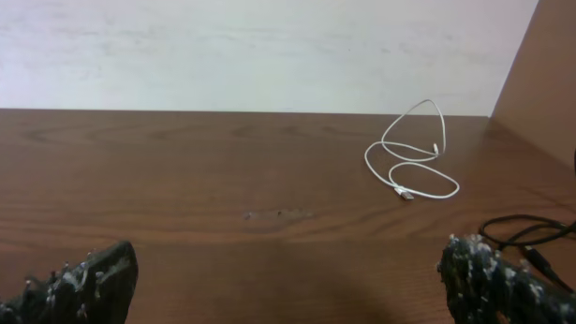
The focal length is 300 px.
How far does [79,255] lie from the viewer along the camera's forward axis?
0.293 meters

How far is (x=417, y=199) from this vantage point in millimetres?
408

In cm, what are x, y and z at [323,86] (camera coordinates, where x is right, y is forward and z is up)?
(7.1, 60.7, 15.0)

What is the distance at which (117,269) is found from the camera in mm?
82

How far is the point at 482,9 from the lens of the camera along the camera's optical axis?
1.852 feet

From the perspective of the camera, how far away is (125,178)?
40.2 cm

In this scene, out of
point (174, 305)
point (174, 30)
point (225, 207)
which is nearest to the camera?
point (174, 305)

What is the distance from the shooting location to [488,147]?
56.1cm

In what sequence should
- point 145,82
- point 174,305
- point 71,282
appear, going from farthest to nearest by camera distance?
1. point 145,82
2. point 174,305
3. point 71,282

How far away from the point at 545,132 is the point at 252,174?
1.812 ft

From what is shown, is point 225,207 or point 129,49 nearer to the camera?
point 225,207

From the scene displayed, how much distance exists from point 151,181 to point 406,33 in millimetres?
512

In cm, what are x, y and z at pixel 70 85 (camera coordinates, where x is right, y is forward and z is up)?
(-39.9, 54.7, 14.0)

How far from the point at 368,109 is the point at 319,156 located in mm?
222

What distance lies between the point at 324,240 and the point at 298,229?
3.2 cm

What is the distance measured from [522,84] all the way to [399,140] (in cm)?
29.8

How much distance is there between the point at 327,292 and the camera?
0.279 metres

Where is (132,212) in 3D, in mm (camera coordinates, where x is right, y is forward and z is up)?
(-181, 349, -58)

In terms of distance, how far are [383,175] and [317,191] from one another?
4.45 inches

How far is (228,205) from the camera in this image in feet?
1.217

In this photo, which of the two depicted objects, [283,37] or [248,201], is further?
[283,37]

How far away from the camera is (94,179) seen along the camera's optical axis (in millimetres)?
395

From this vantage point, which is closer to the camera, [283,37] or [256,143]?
[256,143]
